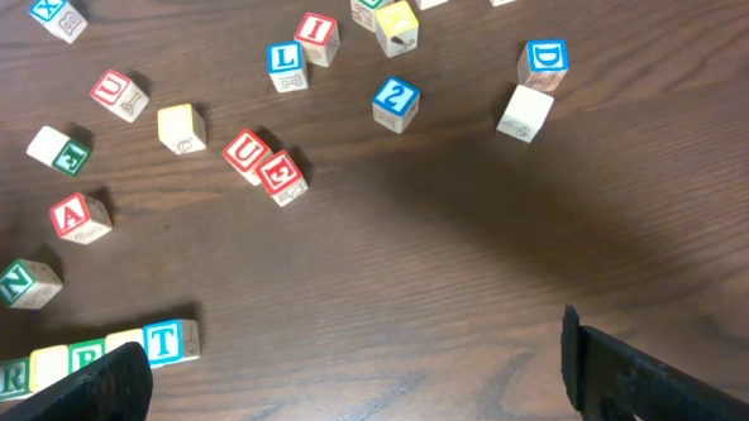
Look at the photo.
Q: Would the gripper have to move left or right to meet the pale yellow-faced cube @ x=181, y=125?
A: Left
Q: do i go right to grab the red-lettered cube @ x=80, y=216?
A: No
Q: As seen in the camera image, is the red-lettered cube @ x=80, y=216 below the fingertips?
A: No
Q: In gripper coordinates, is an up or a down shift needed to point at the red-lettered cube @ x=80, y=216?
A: Down
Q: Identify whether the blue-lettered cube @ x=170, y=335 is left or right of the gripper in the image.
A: Left
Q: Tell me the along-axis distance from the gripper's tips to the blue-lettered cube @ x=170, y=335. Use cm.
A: 17.0 centimetres
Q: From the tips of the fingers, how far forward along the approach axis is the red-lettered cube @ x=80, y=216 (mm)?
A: 236 millimetres
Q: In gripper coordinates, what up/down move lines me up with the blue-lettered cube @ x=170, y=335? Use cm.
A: Down by 13.0 centimetres
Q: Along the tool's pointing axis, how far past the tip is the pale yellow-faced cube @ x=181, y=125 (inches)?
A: 11.1 inches
